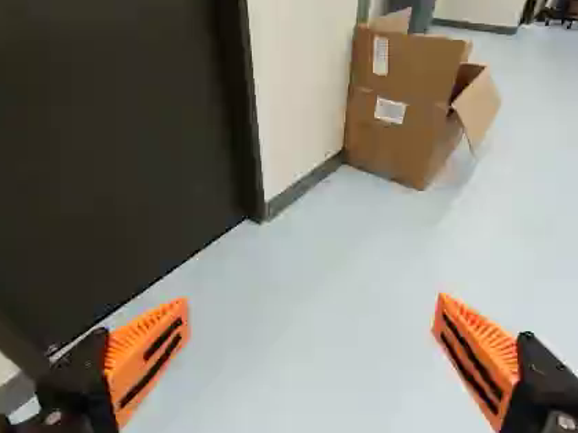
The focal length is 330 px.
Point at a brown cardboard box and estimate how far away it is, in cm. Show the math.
Position in the image: (419, 98)
Opposite edges: (387, 178), (438, 37)
Size in the image = sqrt((438 - 387)^2 + (178 - 37)^2) = 150 px
Physical size: about 67.3 cm
Depth = focal length * physical size / size in the image = 330 * 67.3 / 150 = 148.1 cm
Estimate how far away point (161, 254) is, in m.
1.222
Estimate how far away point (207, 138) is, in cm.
117.3
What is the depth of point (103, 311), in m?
1.120
